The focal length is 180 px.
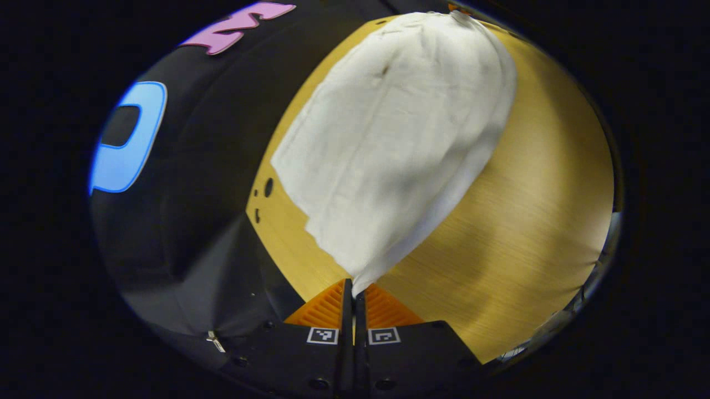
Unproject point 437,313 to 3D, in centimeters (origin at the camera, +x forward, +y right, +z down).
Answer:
(14.4, 9.1, 13.8)

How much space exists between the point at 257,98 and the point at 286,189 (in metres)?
0.31

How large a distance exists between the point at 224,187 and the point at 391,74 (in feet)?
1.67

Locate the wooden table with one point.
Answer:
(527,221)

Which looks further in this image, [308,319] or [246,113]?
[246,113]

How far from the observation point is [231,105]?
29.4 centimetres

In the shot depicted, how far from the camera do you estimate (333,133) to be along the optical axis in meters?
0.28

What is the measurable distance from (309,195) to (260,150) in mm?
307

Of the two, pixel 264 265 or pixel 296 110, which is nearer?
pixel 296 110

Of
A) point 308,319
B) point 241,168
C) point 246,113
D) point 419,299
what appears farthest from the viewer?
point 241,168

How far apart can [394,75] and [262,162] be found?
45.2 cm

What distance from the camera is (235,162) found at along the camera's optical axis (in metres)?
0.40

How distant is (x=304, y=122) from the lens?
35.3 cm

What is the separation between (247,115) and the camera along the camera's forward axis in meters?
0.35

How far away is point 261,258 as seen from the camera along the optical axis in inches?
20.11

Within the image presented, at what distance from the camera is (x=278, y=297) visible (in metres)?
0.48

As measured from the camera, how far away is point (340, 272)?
0.24 m

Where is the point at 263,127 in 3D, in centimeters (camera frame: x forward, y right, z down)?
(42.0, -26.4, -25.1)
